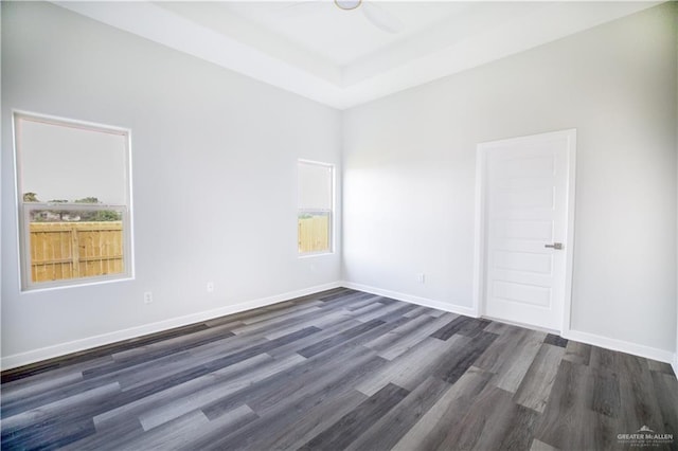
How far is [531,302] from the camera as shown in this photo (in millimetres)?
3535

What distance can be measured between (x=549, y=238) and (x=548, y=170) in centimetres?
77

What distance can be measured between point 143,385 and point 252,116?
333cm

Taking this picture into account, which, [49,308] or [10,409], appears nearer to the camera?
[10,409]

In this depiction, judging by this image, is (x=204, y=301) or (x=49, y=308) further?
(x=204, y=301)

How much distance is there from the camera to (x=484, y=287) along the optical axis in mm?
3877

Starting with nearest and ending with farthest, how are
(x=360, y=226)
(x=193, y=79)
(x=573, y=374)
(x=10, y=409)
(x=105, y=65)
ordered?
(x=10, y=409) → (x=573, y=374) → (x=105, y=65) → (x=193, y=79) → (x=360, y=226)

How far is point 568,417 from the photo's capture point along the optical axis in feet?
6.51

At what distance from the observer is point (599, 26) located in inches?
117

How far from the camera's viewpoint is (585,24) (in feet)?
9.73

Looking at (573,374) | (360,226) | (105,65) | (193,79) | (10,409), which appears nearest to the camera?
(10,409)

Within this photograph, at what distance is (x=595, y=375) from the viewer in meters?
2.50

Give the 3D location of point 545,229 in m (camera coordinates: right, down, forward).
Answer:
(2.36, 0.04, 3.40)

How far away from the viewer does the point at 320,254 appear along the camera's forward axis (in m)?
5.20

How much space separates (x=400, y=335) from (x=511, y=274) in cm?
161

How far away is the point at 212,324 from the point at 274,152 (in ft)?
8.20

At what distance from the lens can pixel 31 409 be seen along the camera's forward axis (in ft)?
6.83

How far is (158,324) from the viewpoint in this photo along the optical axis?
11.1ft

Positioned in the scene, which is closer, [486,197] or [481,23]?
[481,23]

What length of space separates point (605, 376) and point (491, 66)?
3466 millimetres

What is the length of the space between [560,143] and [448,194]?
133cm

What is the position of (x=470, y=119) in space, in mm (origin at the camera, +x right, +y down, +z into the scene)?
(1718, -1387, 3871)

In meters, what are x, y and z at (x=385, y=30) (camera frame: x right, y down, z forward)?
(0.45, -1.90, 2.89)
